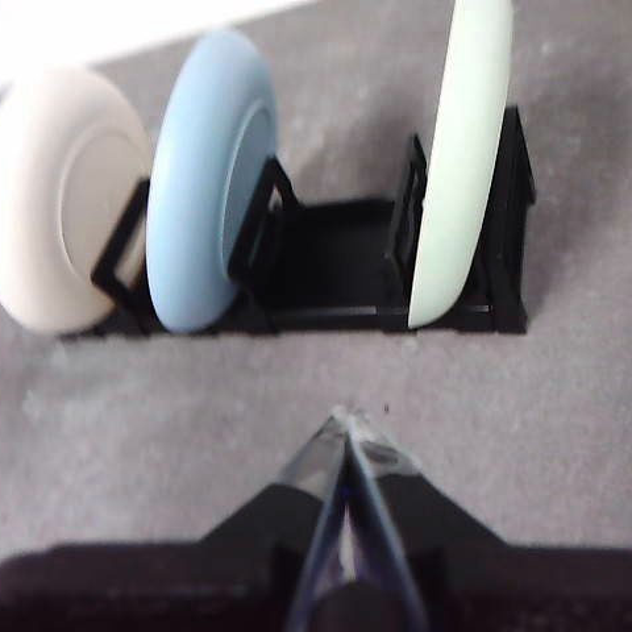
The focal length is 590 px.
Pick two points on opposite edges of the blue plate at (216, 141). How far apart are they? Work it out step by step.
Actual size ≈ 18.0 cm
Edge pixels: (170, 329), (243, 36)
Size in pixels = sqrt((243 - 170)^2 + (329 - 36)^2) = 302 px
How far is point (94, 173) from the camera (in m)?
0.428
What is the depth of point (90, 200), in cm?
42.8
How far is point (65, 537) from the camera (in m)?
0.411
